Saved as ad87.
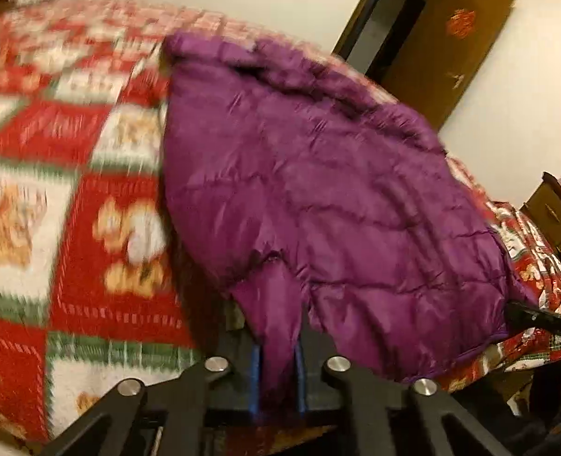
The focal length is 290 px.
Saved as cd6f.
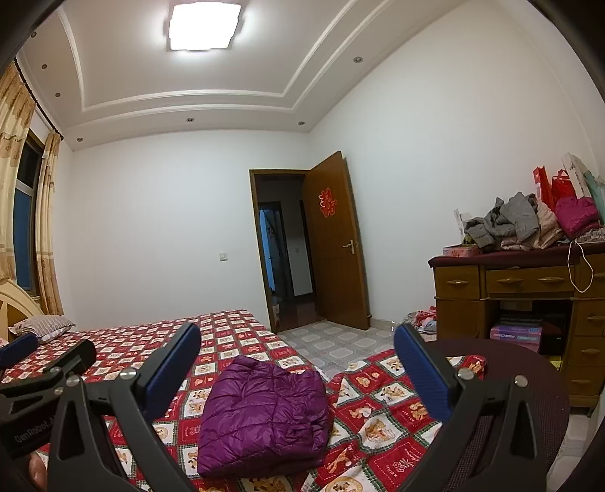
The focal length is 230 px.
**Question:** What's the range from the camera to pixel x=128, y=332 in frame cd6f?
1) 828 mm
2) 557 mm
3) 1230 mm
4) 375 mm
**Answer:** 3

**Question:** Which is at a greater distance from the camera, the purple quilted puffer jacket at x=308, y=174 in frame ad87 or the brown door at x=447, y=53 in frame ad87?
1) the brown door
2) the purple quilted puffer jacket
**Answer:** 1

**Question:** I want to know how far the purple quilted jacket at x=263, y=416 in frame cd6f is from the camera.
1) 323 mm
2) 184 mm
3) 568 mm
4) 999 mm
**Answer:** 1

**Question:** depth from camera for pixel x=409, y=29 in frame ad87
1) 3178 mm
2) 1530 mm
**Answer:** 1

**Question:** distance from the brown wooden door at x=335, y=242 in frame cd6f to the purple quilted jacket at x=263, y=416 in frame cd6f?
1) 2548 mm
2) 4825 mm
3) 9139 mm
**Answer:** 1

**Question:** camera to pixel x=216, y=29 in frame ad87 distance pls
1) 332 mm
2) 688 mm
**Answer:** 2

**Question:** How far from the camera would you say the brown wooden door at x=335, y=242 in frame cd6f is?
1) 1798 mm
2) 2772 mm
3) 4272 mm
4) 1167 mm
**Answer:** 2

